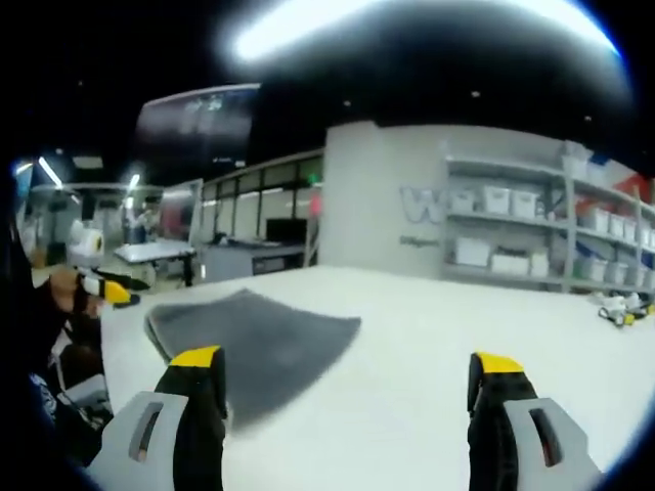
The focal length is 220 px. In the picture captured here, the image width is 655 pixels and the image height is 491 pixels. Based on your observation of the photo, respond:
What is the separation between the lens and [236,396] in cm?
19.8

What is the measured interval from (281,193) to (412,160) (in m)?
2.603

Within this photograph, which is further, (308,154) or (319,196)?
(308,154)

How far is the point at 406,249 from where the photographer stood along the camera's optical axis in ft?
8.954

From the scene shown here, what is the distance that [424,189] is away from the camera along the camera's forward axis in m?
2.577

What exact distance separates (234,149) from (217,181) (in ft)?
17.888

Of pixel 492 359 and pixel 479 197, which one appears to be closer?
pixel 492 359

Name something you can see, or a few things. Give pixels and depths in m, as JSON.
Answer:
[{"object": "towel", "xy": [255, 338], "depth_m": 0.350}]

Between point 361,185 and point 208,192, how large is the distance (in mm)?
4616

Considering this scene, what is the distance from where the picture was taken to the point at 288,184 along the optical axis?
3.996 metres

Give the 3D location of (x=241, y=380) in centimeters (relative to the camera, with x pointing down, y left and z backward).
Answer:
(16.5, 13.4, -23.1)

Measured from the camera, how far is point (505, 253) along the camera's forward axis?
2124mm

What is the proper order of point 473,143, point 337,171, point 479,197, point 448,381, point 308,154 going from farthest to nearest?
1. point 308,154
2. point 337,171
3. point 473,143
4. point 479,197
5. point 448,381

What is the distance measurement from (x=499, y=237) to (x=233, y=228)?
5.190 meters

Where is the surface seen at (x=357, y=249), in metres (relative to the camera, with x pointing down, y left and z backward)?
(-0.091, -0.217, -3.002)

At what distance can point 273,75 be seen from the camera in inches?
74.56

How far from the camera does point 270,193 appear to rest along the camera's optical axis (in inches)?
165.16

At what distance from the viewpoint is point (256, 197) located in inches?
171.49
